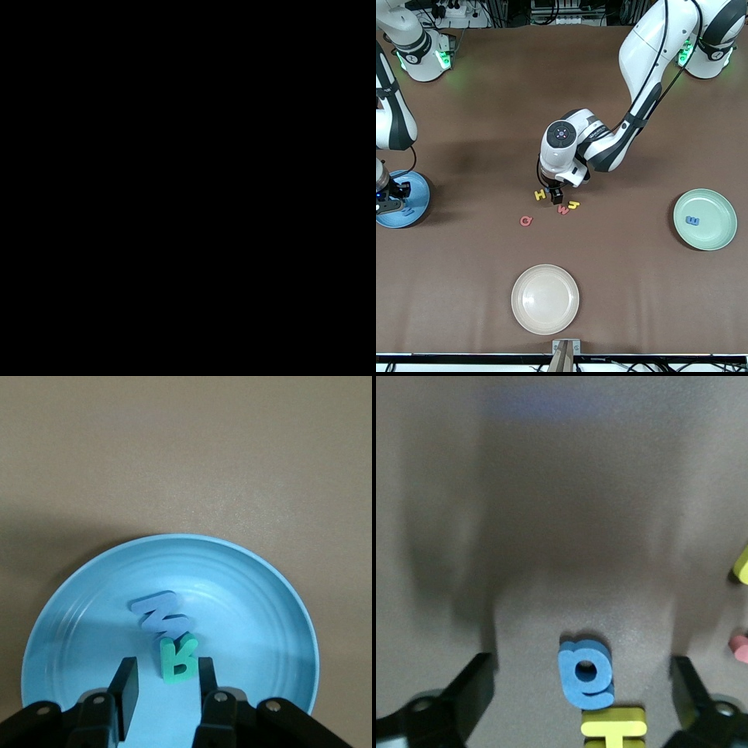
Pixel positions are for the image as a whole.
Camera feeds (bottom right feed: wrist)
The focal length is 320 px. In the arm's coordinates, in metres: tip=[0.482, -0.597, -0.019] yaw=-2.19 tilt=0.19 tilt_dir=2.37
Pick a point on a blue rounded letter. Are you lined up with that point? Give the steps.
Blue rounded letter: pixel (585, 674)
Going straight down, the gripper lands at: (583, 673)
Error right in the image ≈ 0.002 m
Error up in the image ≈ 0.010 m
Image right, in the arm's axes = (cos(yaw), sin(yaw)) = (cos(-2.19), sin(-2.19)) = (-0.580, -0.814)
Image up, in the arm's axes = (-sin(yaw), cos(yaw)) = (0.814, -0.580)
Move = error right × image right + error up × image up = 0.002 × (-0.580, -0.814) + 0.010 × (0.814, -0.580) = (0.007, -0.007) m
Target = tip + move = (0.482, -0.597) + (0.007, -0.007) = (0.489, -0.604) m
Distance to move = √(0.007² + (-0.007)²) = 0.010 m
Lined up (within 0.02 m)? 0.010 < 0.02, so yes
